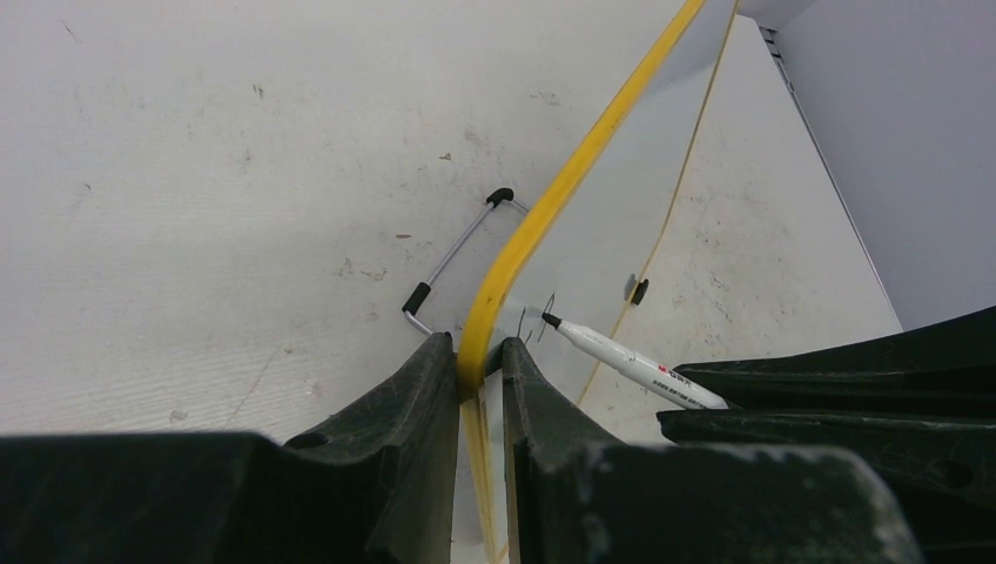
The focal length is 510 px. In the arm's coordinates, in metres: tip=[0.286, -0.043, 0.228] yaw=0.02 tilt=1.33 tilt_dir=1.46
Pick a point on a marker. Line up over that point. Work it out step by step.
Marker: at (648, 373)
Spot straight below the gripper: (477, 346)
Error right in the picture ~ 0.067 m
Error up in the picture ~ 0.001 m
Picture right, in the arm's axes = (cos(yaw), sin(yaw)) = (cos(0.02), sin(0.02)) = (1.000, 0.020)
Picture up, in the arm's axes = (-sin(yaw), cos(yaw)) = (-0.020, 1.000)
Move = error right * picture right + error up * picture up = 0.067 * (1.000, 0.020) + 0.001 * (-0.020, 1.000) = (0.067, 0.002) m
Goal = tip + move = (0.286, -0.043) + (0.067, 0.002) = (0.353, -0.041) m
Distance to move = sqrt(0.067**2 + 0.002**2) = 0.067 m
Already lined up (within 0.02 m)? 0.067 >= 0.02, so no
